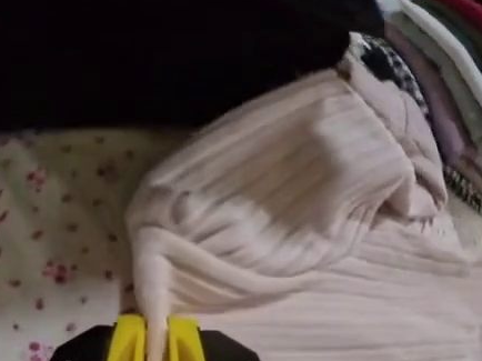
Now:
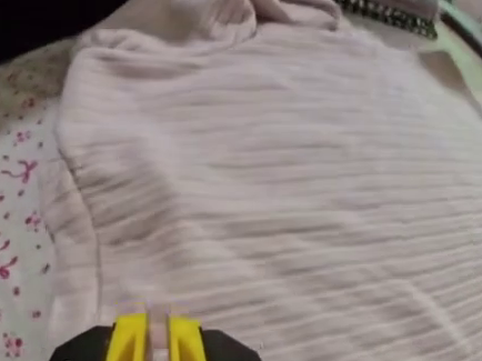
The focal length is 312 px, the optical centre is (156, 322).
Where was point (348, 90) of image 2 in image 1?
[419, 350]
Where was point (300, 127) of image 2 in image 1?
out of view
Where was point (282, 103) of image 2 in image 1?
out of view
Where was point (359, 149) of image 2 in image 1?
out of view
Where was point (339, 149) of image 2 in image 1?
out of view
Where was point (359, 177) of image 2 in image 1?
out of view
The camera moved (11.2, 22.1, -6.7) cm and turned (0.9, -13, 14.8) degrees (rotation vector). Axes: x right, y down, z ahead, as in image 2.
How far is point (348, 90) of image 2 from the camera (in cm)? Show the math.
Same point in image 1: (419, 350)
Lens distortion: too large to triangulate
Estimated depth ≈ 26.1 cm
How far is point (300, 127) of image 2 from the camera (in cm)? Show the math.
Same point in image 1: out of view, so can't triangulate
Estimated depth ≈ 24.7 cm
